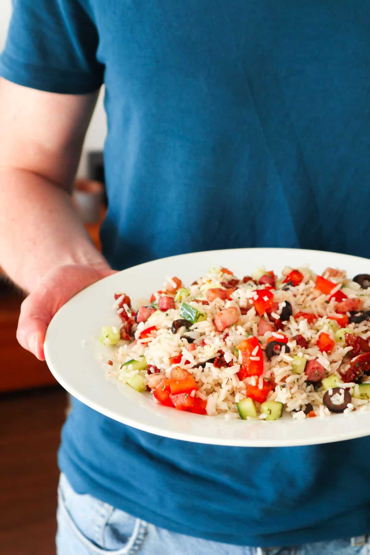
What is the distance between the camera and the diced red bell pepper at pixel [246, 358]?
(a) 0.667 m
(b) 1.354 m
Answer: a
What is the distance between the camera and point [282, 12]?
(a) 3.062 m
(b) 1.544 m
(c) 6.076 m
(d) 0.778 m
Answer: d
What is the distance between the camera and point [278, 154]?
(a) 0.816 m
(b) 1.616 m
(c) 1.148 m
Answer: a
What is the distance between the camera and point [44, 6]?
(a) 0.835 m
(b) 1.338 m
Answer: a
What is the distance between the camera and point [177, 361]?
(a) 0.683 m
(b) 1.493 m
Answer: a
